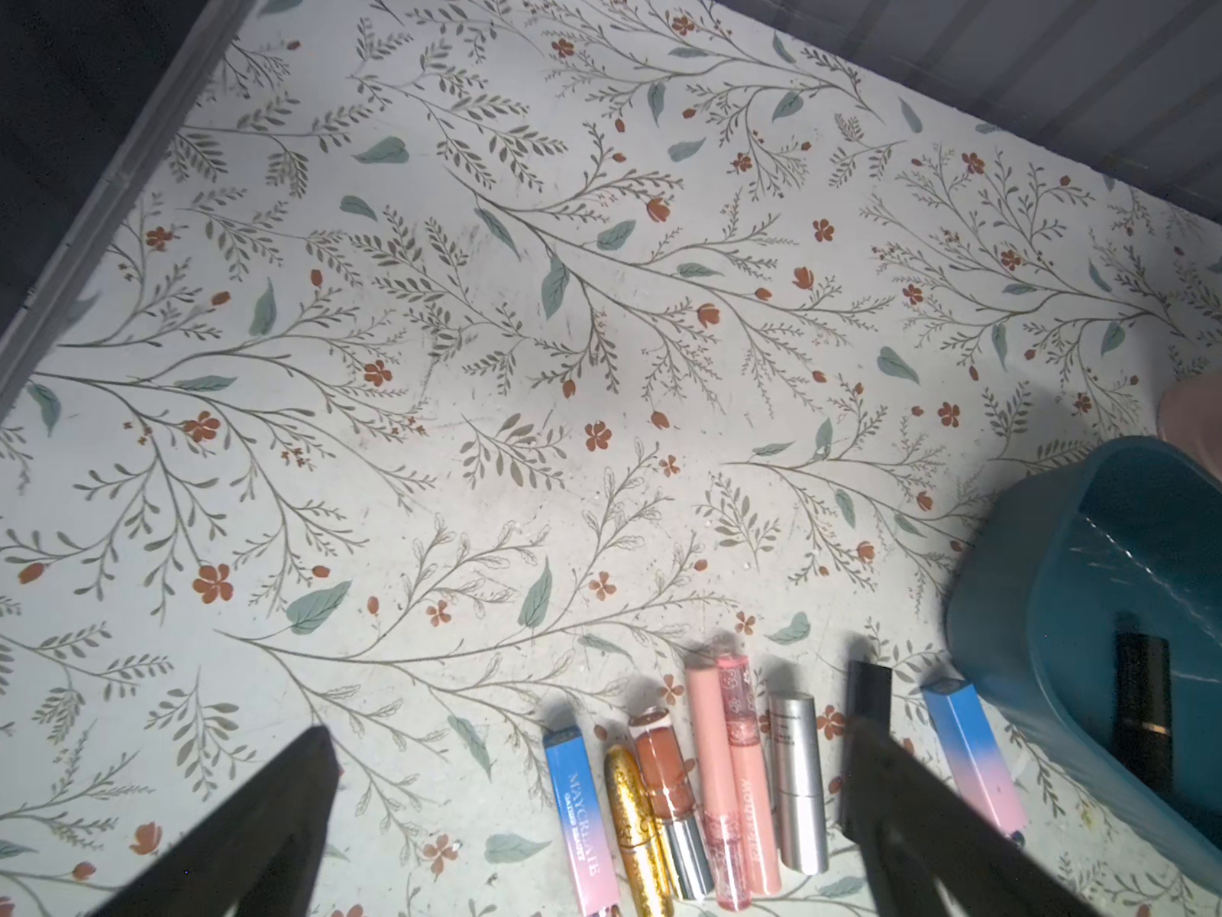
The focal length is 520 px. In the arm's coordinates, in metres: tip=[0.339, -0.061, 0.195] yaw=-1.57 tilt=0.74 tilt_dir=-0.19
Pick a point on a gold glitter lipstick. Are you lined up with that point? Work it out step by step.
Gold glitter lipstick: pixel (644, 864)
Where the gripper would land, going straight down: (527, 653)
Offset right in the image ≈ 0.056 m
Offset up in the image ≈ -0.088 m
Image right, in the arm's axes = (cos(yaw), sin(yaw)) = (cos(-1.57), sin(-1.57)) = (0.001, -1.000)
Image up, in the arm's axes = (-sin(yaw), cos(yaw)) = (1.000, 0.001)
Move = offset right × image right + offset up × image up = 0.056 × (0.001, -1.000) + (-0.088) × (1.000, 0.001) = (-0.088, -0.056) m
Goal = tip + move = (0.339, -0.061) + (-0.088, -0.056) = (0.251, -0.117) m
Length of the move = √((-0.088)² + (-0.056)²) = 0.104 m
Lined up (within 0.02 m)? 0.104 ≥ 0.02, so no
